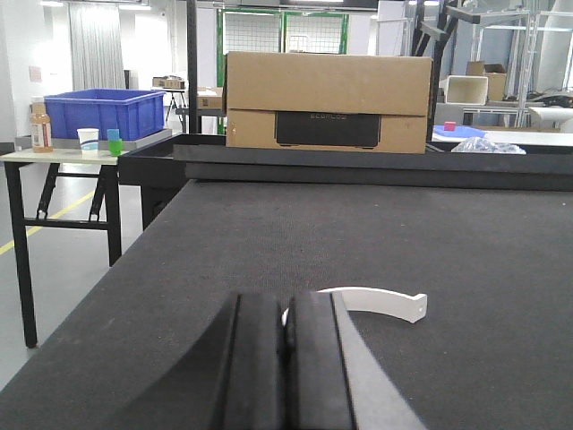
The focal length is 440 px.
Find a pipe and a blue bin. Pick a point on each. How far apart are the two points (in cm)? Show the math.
Pipe: at (375, 298), depth ≈ 46.4 cm
Blue bin: at (103, 111), depth ≈ 158.9 cm
Gap across the image ≈ 84.2 cm
Depth gap = 158.9 − 46.4 = 112.5 cm
Total distance = √(gap across the image² + depth gap²) = √(84.2² + 112.5²) = 140.5 cm
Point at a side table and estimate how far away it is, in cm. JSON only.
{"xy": [54, 153], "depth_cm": 151.8}
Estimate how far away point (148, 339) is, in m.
0.410
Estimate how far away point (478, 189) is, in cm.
102.0
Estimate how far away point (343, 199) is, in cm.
90.2
